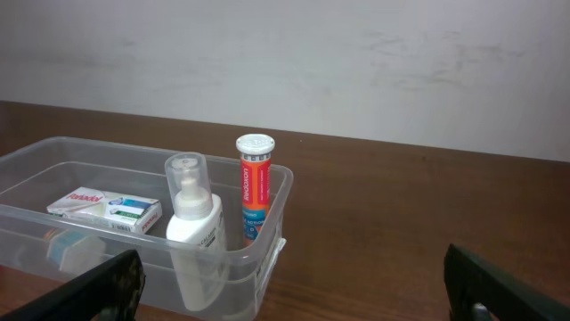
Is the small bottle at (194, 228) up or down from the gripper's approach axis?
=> In the gripper's own frame, the vertical direction toward the small bottle at (194, 228) is down.
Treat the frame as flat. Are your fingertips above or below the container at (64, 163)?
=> The fingertips appear below the container at (64, 163) in the frame.
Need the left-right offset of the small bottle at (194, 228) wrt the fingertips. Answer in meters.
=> Roughly 0.069 meters to the left for the small bottle at (194, 228).
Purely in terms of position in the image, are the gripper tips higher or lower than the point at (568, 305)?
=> The gripper tips are higher in the image.
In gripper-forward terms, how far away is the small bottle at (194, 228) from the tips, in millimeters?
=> Still 110 millimeters.
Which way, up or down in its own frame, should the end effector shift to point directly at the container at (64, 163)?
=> In gripper coordinates, the vertical direction toward the container at (64, 163) is down.
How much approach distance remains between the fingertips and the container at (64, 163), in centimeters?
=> The container at (64, 163) is 26.0 centimeters ahead.
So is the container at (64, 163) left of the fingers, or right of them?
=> Confirmed: left.
